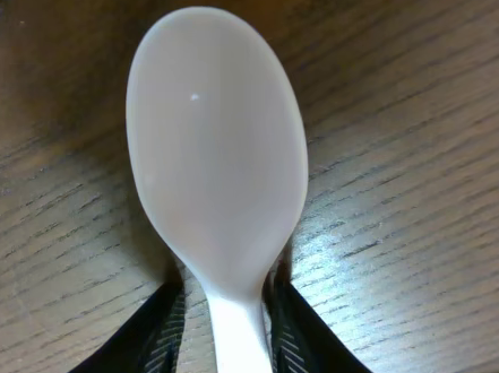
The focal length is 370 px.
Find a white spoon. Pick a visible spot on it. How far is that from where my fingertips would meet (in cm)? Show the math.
Where the fingertips would meet: pixel (224, 310), depth ≈ 9.5 cm
White spoon: pixel (217, 144), depth ≈ 6.9 cm
Forward = object depth - fingertip depth = 6.9 - 9.5 = -2.6 cm
Right of the fingertips ≈ -0.1 cm
Down from the fingertips ≈ -4.1 cm
Straight-line distance = √(forward² + right² + down²) = √((-2.6)² + (-0.1)² + (-4.1)²) = 4.9 cm
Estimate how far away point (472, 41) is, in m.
0.064
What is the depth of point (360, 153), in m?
0.075
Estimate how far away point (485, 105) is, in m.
0.070
